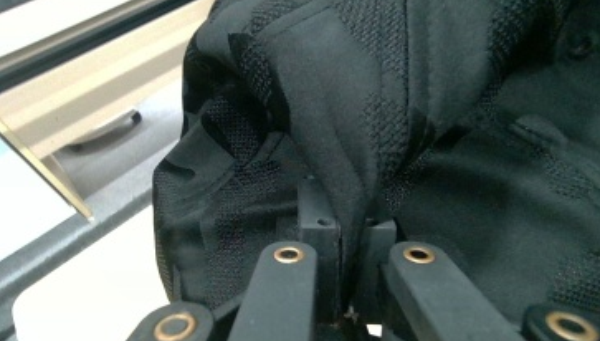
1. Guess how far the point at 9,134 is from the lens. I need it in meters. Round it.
1.18 m
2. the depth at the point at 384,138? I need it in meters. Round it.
0.09 m
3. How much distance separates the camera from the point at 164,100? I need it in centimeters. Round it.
209 cm
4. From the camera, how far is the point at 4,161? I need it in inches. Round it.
49 in
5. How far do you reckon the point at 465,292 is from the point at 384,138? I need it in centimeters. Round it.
4 cm
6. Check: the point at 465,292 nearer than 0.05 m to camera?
No
